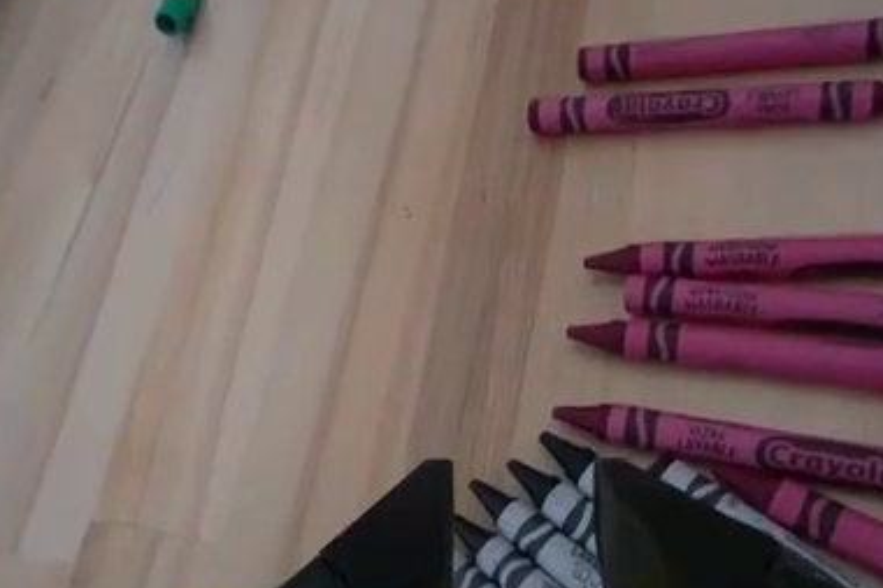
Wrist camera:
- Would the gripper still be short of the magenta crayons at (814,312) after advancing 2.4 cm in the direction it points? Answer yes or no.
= yes
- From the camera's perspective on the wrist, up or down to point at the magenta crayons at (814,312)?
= up
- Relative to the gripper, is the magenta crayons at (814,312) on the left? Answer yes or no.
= no
